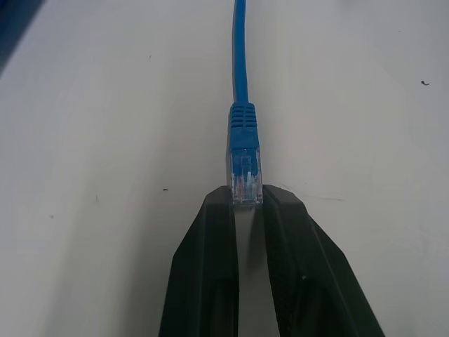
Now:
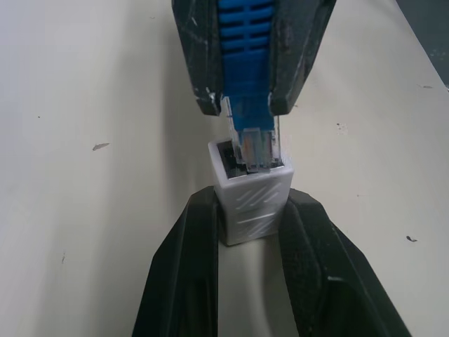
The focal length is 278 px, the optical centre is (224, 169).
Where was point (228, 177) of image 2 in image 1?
moved
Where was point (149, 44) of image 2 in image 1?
out of view
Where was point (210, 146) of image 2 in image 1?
moved
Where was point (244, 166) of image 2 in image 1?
on the gripper
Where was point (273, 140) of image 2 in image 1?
moved
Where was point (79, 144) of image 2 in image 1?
out of view
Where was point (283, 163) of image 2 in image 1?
moved
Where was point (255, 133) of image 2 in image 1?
moved
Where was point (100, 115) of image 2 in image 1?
out of view
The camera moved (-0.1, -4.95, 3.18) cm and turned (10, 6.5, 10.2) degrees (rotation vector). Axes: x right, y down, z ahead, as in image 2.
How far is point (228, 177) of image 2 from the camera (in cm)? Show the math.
Match in image 1: it moved, so can't triangulate
Estimated depth ~ 7.6 cm
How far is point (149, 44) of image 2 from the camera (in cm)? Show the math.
Match in image 1: out of view, so can't triangulate
Estimated depth ~ 15.1 cm
